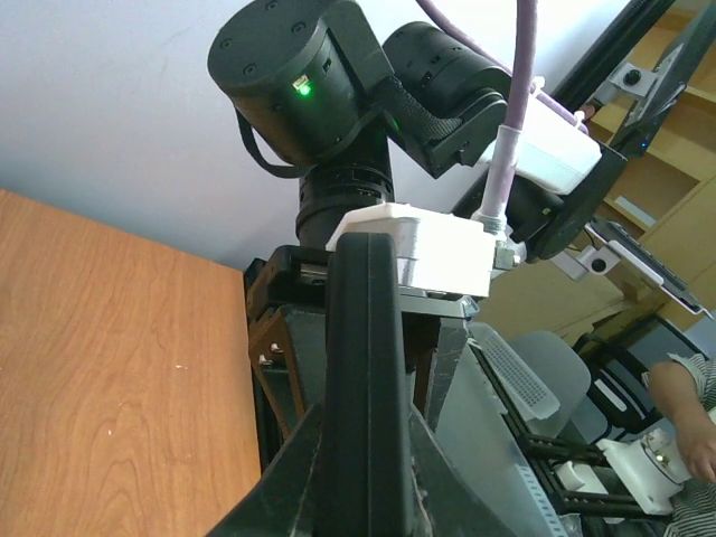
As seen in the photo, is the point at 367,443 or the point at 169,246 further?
the point at 169,246

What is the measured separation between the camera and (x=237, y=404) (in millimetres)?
515

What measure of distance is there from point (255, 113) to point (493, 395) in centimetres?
89.1

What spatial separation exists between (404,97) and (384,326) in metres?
0.179

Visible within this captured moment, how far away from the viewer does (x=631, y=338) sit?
280.3cm

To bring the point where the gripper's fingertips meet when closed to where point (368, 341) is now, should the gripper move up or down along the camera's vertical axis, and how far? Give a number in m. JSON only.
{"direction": "up", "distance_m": 0.022}

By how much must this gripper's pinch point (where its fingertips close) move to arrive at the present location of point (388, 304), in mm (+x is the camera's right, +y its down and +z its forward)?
(5, -28, -13)

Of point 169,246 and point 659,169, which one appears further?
point 659,169

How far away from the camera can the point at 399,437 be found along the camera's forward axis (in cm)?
6.5

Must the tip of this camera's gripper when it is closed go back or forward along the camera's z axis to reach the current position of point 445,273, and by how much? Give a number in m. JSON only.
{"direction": "forward", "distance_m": 0.060}

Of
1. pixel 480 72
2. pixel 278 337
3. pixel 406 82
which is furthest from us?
pixel 406 82

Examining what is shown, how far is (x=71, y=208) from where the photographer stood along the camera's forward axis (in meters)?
0.629

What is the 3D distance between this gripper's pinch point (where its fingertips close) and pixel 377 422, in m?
0.031

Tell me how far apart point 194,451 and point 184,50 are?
0.474m

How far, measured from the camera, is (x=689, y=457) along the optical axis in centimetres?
82.9

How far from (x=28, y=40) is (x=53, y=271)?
268 millimetres

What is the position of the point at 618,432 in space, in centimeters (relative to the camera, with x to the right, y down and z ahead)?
(162.2, 100.0, 266.4)

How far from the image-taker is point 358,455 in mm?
63

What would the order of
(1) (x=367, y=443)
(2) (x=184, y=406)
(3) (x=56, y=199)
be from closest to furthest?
(1) (x=367, y=443)
(2) (x=184, y=406)
(3) (x=56, y=199)

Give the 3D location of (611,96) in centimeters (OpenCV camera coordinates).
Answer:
(41.9, -28.2, 70.5)

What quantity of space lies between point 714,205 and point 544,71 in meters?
3.289

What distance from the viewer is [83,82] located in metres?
0.539

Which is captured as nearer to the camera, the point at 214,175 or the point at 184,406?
the point at 184,406

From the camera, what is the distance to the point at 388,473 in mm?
61

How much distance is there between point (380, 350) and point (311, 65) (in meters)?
0.150

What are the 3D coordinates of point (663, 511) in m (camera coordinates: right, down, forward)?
(0.624, 0.488, 0.874)

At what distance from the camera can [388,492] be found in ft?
0.197
